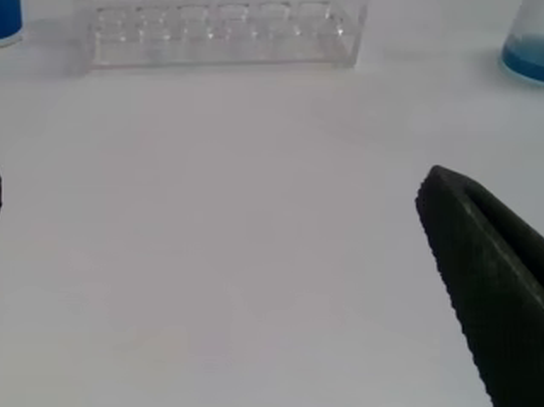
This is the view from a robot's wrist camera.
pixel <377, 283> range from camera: 0.30 meters.
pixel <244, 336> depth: 0.27 meters.
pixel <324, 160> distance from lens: 0.39 meters.
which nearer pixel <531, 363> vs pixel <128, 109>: Pixel <531, 363>.
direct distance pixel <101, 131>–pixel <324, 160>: 0.16 meters.
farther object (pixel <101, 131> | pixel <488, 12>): Pixel <488, 12>.
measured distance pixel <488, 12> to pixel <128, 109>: 0.39 meters.
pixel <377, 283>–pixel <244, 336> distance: 0.08 meters.
